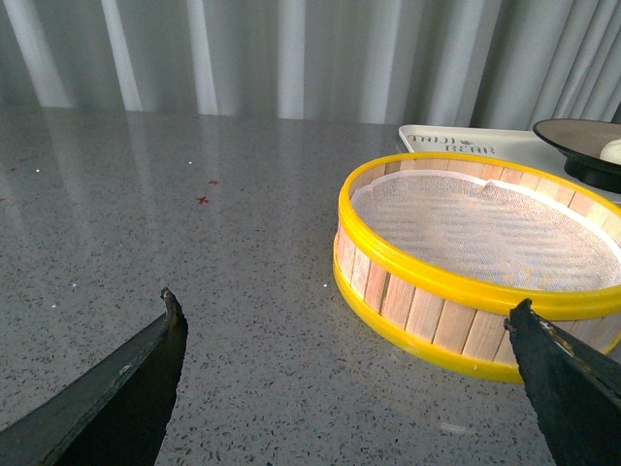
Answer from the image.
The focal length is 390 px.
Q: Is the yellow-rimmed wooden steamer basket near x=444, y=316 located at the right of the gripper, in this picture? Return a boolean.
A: true
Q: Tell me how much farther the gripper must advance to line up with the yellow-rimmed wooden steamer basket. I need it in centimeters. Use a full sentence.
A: The along-axis distance from the fingertips to the yellow-rimmed wooden steamer basket works out to 9.3 cm.
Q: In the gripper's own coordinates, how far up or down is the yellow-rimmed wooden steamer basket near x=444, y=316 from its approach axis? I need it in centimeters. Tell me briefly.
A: Shift 8.0 cm down.
